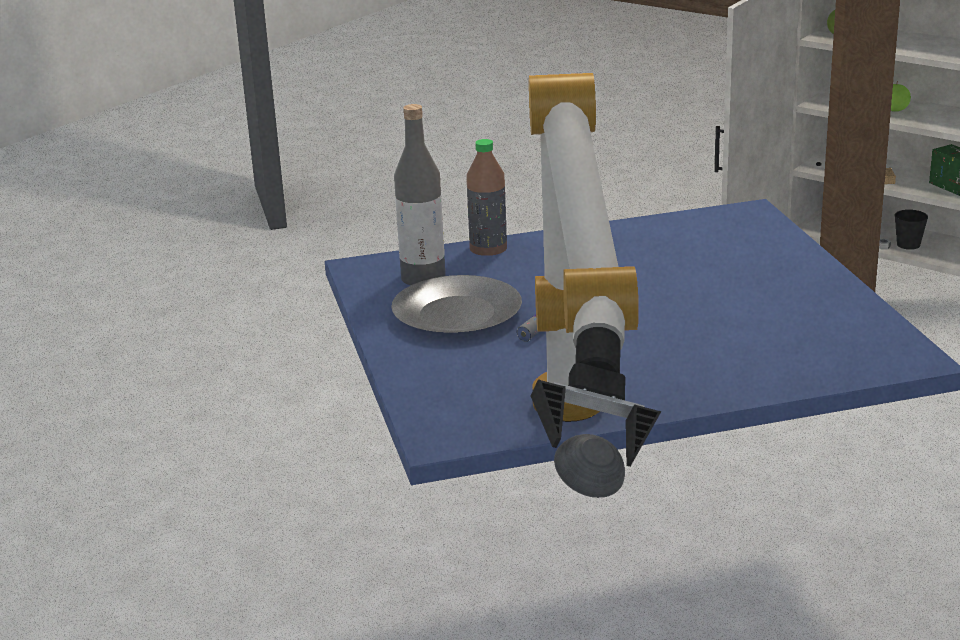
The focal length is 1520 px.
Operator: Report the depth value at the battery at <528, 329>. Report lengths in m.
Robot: 2.33
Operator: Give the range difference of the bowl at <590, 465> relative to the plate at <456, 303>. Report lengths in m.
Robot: -0.84
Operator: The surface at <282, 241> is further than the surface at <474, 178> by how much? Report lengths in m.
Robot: 1.71
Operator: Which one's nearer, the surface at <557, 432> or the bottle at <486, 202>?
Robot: surface at <557, 432>
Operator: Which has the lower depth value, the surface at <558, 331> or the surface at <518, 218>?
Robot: surface at <558, 331>
